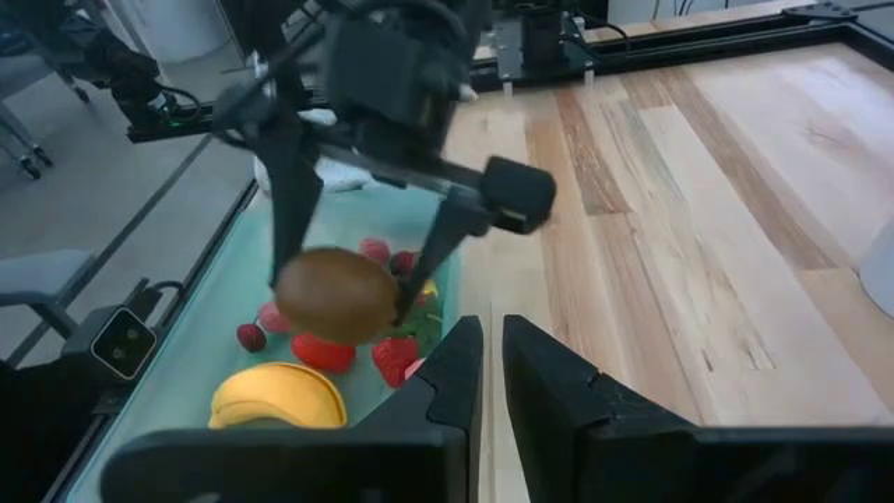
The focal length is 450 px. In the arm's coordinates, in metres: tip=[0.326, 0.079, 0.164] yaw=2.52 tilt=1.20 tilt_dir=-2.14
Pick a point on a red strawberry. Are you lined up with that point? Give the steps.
Red strawberry: at (396, 351)
Where the gripper would land if lowered vertically: below the picture
Offset right in the picture: about -0.060 m
Offset up in the picture: about 0.092 m
Picture right, in the arm's axes = (cos(yaw), sin(yaw)) = (cos(2.52), sin(2.52)) = (-0.813, 0.582)
Picture up, in the arm's axes = (-sin(yaw), cos(yaw)) = (-0.582, -0.813)
Move = offset right * picture right + offset up * picture up = -0.060 * (-0.813, 0.582) + 0.092 * (-0.582, -0.813) = (-0.005, -0.110) m
New position = tip + move = (0.326, 0.079) + (-0.005, -0.110) = (0.321, -0.031) m
Length of the move = sqrt((-0.005)^2 + (-0.110)^2) = 0.110 m
Lined up (within 0.02 m)? 0.110 >= 0.02, so no
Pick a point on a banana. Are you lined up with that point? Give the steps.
Banana: at (277, 390)
Where the gripper would land if lowered vertically: below the picture
Offset right in the picture: about -0.144 m
Offset up in the picture: about 0.090 m
Picture right, in the arm's axes = (cos(yaw), sin(yaw)) = (cos(2.52), sin(2.52)) = (-0.813, 0.582)
Picture up, in the arm's axes = (-sin(yaw), cos(yaw)) = (-0.582, -0.813)
Move = offset right * picture right + offset up * picture up = -0.144 * (-0.813, 0.582) + 0.090 * (-0.582, -0.813) = (0.065, -0.157) m
New position = tip + move = (0.326, 0.079) + (0.065, -0.157) = (0.391, -0.078) m
Length of the move = sqrt(0.065^2 + (-0.157)^2) = 0.170 m
Lined up (within 0.02 m)? 0.170 >= 0.02, so no
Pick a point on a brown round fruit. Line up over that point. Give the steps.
Brown round fruit: at (337, 288)
Where the gripper would land if lowered vertically: below the picture
Offset right in the picture: about -0.077 m
Offset up in the picture: about 0.090 m
Picture right, in the arm's axes = (cos(yaw), sin(yaw)) = (cos(2.52), sin(2.52)) = (-0.813, 0.582)
Picture up, in the arm's axes = (-sin(yaw), cos(yaw)) = (-0.582, -0.813)
Move = offset right * picture right + offset up * picture up = -0.077 * (-0.813, 0.582) + 0.090 * (-0.582, -0.813) = (0.010, -0.118) m
New position = tip + move = (0.326, 0.079) + (0.010, -0.118) = (0.336, -0.039) m
Length of the move = sqrt(0.010^2 + (-0.118)^2) = 0.118 m
Already lined up (within 0.02 m)? 0.118 >= 0.02, so no
